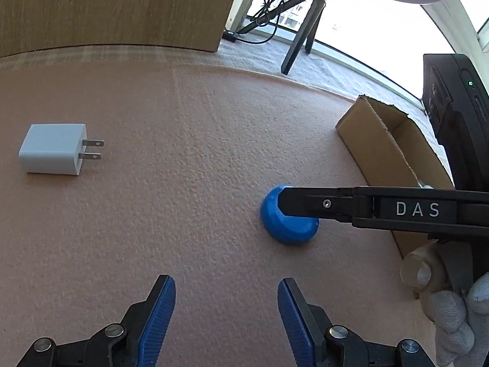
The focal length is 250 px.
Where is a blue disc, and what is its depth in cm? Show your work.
Pixel: (290, 229)
Edges: (266, 196), (307, 240)
Span in pixels = sqrt((307 - 266)^2 + (240 - 196)^2) = 60 px
Physical span: about 4.7 cm
Depth = focal length * physical span / span in pixels = 250 * 4.7 / 60 = 19.6 cm
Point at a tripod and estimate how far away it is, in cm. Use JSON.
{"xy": [306, 34], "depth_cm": 32.2}
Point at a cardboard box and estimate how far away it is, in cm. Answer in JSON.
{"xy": [389, 148], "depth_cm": 24.0}
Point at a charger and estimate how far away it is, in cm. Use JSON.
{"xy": [54, 148], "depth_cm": 14.1}
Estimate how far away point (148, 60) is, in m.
0.26
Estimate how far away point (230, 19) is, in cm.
35.8
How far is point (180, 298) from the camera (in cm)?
14.9
